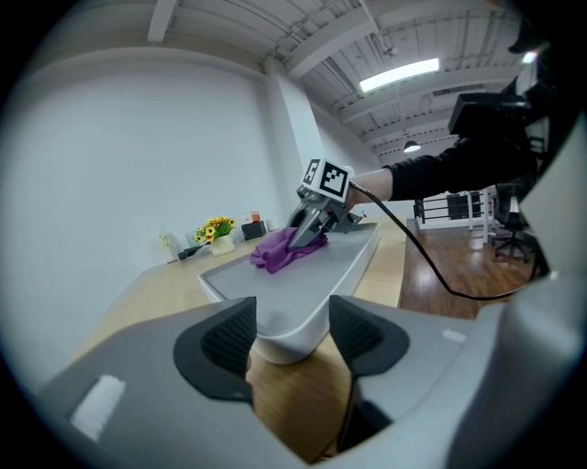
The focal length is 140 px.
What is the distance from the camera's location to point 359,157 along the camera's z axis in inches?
133.83

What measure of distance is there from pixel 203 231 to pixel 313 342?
0.592m

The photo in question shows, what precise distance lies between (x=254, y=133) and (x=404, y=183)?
1370 millimetres

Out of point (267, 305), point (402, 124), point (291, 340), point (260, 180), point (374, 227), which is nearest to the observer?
point (291, 340)

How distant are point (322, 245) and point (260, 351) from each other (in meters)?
0.253

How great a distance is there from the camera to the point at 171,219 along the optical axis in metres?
0.692

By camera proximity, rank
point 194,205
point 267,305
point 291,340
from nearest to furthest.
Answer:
point 291,340 → point 267,305 → point 194,205

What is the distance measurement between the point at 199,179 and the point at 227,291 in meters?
0.949

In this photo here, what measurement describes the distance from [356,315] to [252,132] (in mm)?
1519

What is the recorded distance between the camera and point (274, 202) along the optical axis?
1.299 m

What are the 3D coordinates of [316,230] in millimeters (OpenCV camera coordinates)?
(46, -3, 264)

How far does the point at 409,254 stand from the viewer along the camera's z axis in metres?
1.746

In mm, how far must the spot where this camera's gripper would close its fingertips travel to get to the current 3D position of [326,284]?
43

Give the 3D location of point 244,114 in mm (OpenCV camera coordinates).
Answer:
(-468, -1129, 1053)

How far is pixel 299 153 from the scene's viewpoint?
1212mm

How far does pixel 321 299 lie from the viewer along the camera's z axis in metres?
0.123

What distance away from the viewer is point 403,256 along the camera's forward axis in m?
0.215

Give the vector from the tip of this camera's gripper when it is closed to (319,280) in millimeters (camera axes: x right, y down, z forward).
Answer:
(22, 2, 41)

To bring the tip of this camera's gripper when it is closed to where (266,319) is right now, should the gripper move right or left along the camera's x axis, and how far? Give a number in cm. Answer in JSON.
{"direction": "left", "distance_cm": 3.6}

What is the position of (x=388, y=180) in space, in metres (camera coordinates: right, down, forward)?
(0.214, -0.115, 0.265)

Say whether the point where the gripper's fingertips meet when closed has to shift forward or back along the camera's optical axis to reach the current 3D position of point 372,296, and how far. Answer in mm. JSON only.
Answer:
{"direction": "forward", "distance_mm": 37}

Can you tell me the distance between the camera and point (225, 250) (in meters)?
0.565

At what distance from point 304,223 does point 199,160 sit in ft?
3.301

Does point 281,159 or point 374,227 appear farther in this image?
point 281,159

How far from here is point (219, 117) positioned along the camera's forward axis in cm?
88.6

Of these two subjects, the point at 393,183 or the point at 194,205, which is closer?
the point at 393,183

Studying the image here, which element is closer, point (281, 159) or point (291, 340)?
point (291, 340)
